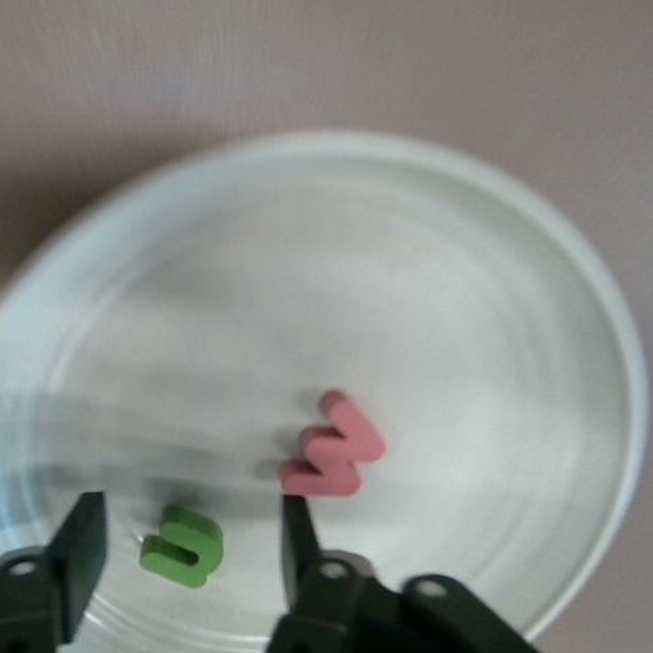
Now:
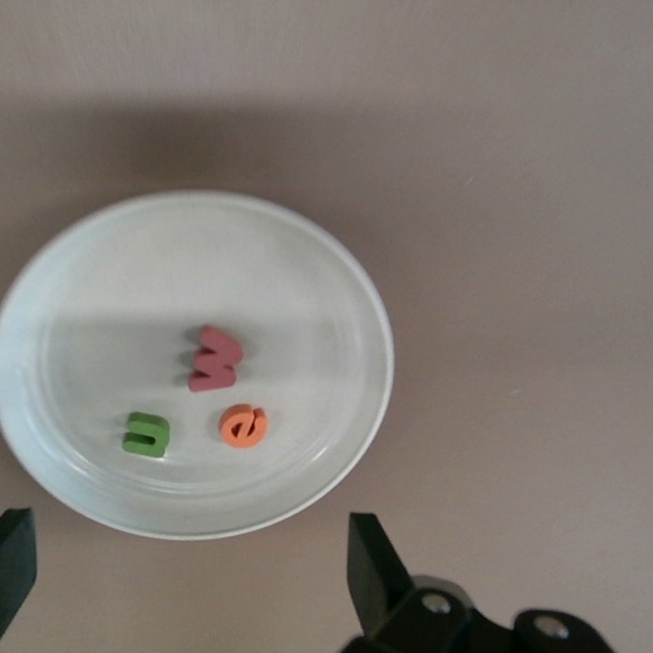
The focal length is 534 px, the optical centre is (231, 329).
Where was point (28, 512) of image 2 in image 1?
on the gripper
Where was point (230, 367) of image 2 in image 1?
[357, 466]
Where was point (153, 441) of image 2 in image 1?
[193, 560]
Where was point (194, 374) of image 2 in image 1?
[295, 465]
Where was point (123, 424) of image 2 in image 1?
[150, 521]
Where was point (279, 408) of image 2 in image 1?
[401, 543]
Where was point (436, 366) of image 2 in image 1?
[636, 520]
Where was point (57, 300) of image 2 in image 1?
[109, 292]
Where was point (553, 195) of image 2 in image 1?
out of view
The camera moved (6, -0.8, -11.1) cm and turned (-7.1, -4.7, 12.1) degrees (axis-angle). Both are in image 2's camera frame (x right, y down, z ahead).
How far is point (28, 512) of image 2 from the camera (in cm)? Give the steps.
Match in image 1: it moves with the camera, so can't triangulate
Estimated depth: about 14.5 cm
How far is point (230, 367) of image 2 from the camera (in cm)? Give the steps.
Match in image 1: (357, 466)
Lens distortion: small
With the camera's turn undone = (357, 466) rotated by (7.1, 4.7, -12.1) degrees = (420, 366)
Disparity in x = 420 - 230 = 190 px
Pixels from centre = 420 - 231 = 189 px
Depth = (focal length * move right - pixels from centre * move ahead) / disparity = (534 * 6 - 189 * (-11.1)) / 190 = (3204 - (-2097.9)) / 190 = 5301.9 / 190 = 27.9 cm
